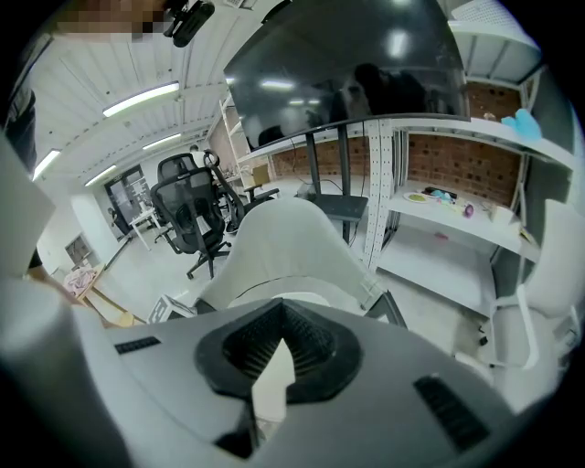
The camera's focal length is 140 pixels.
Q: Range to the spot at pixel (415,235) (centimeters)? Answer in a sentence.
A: The distance between the lens and the spot at pixel (415,235) is 89.3 cm.
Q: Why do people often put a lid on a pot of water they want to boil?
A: A lid keeps the heat in, so the water boils sooner.
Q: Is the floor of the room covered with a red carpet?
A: No, the floor is pale and has no red carpet.
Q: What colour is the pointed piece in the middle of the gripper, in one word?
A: White
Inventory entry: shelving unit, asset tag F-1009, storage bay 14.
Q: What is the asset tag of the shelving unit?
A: F-1009
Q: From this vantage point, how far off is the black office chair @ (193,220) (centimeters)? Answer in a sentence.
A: The estimated depth of the black office chair @ (193,220) from the camera is 101.5 cm.
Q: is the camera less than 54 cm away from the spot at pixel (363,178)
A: No.
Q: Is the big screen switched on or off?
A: The big screen looks switched off, as it is dark and only shows reflections.
